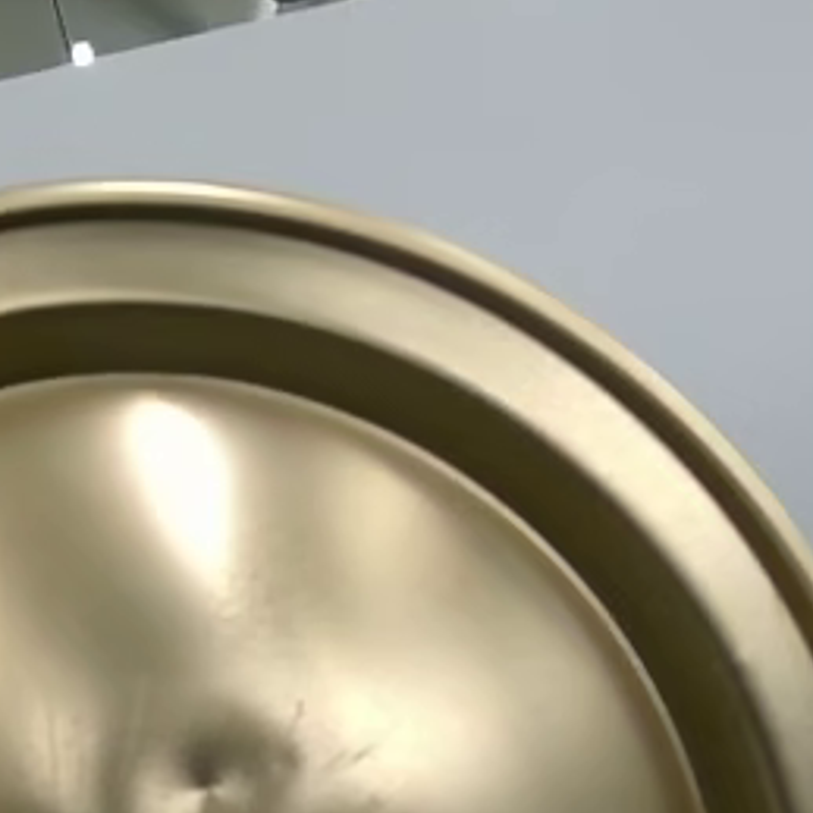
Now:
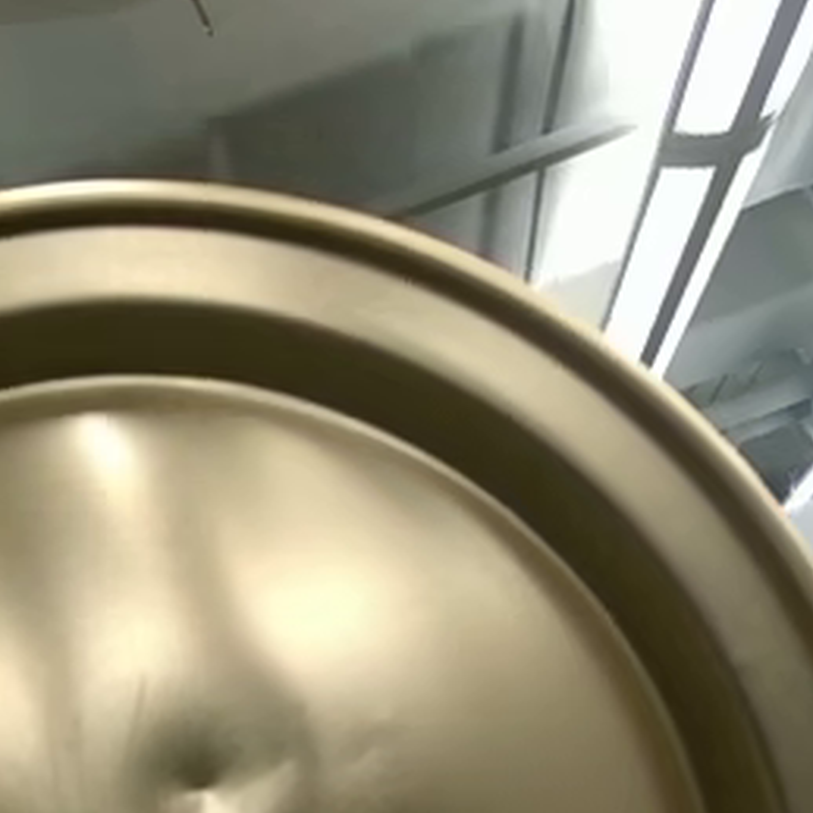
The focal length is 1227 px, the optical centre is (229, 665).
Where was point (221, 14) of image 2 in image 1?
out of view
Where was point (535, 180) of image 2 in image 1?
out of view
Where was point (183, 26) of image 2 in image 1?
out of view
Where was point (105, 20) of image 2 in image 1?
out of view
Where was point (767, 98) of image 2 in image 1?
out of view
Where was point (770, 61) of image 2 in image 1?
out of view
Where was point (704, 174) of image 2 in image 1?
out of view
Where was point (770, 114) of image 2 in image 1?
out of view
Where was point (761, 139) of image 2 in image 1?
out of view
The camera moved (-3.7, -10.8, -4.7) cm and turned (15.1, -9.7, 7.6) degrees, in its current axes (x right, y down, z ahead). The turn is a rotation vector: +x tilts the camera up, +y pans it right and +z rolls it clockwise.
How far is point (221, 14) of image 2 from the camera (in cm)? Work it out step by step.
In image 1: out of view, so can't triangulate
Estimated depth ≈ 186.3 cm
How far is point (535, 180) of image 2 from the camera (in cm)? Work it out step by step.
In image 1: out of view, so can't triangulate
Estimated depth ≈ 241.5 cm
